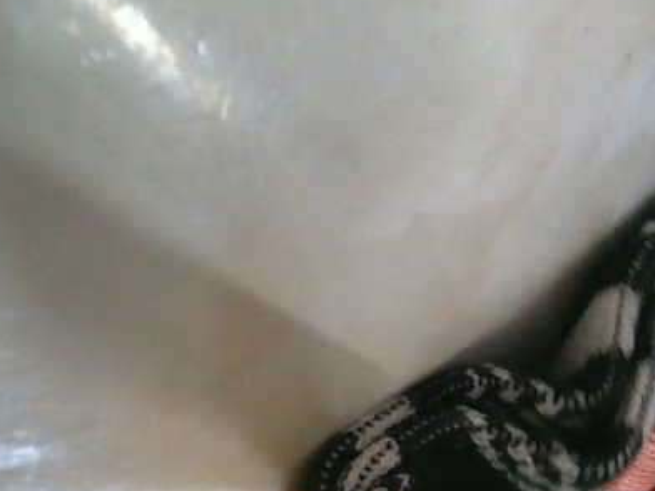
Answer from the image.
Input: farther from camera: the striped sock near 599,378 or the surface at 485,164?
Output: The striped sock near 599,378.
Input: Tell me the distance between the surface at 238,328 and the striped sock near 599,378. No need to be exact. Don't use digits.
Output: Seven centimetres.
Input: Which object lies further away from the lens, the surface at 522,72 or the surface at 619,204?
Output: The surface at 619,204.
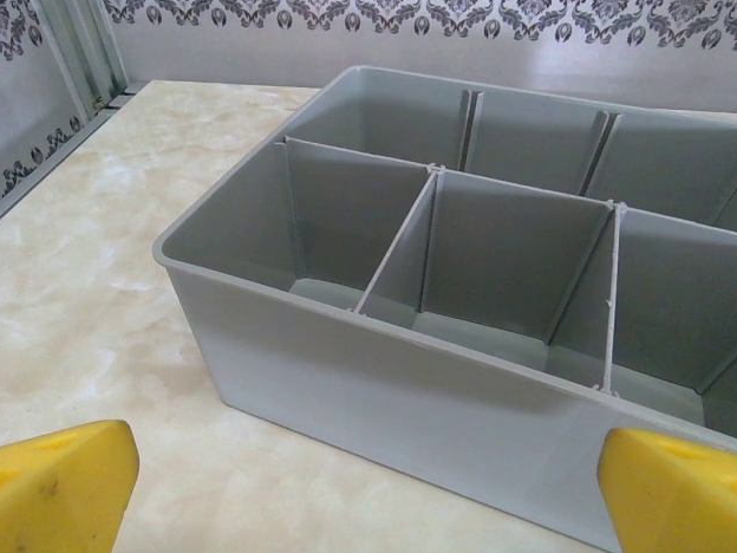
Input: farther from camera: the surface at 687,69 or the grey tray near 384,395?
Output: The surface at 687,69.
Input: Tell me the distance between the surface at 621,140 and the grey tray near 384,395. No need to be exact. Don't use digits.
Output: Sixteen centimetres.
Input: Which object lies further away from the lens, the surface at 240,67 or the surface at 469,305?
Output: The surface at 240,67.
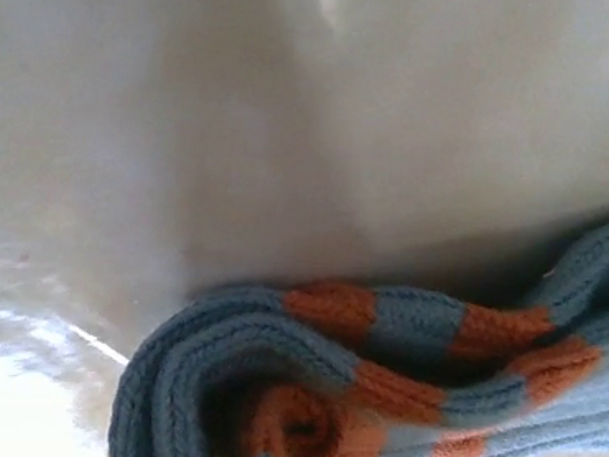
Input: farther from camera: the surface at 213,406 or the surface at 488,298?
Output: The surface at 488,298.
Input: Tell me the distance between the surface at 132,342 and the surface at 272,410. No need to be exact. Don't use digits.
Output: Two centimetres.
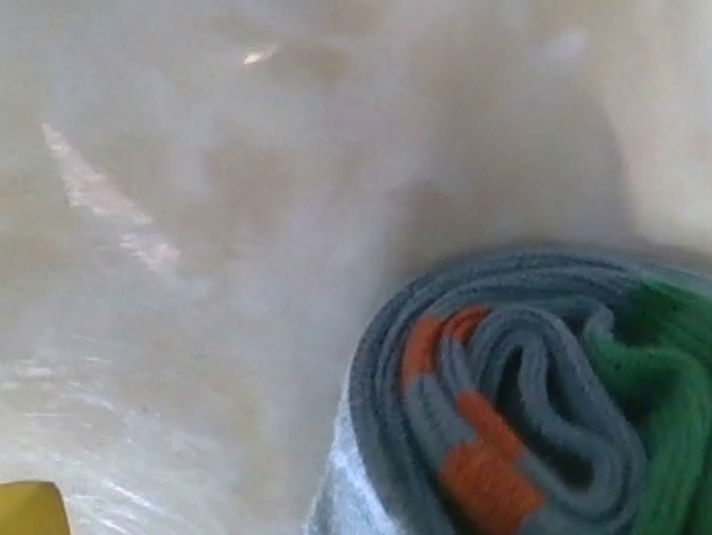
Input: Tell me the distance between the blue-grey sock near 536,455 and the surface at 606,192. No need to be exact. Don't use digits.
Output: Four centimetres.
